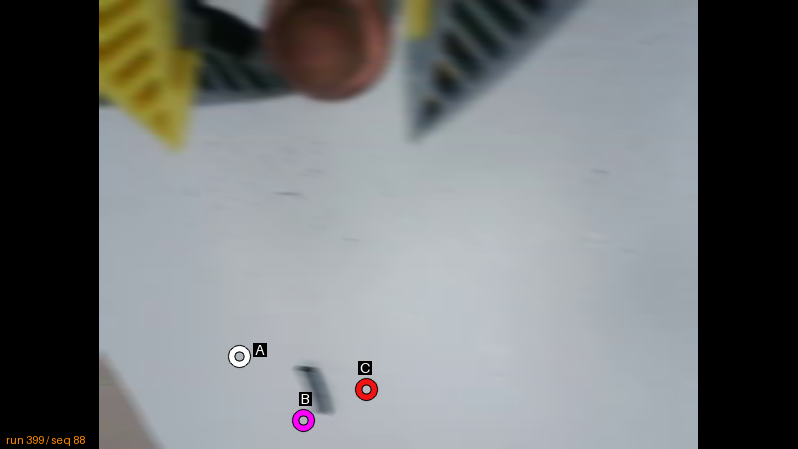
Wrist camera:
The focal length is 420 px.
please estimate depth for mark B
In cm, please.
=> Around 22.4 cm
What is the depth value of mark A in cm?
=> Around 23.4 cm
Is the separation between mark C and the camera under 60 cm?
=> Yes
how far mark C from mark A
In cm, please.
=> Around 7.2 cm
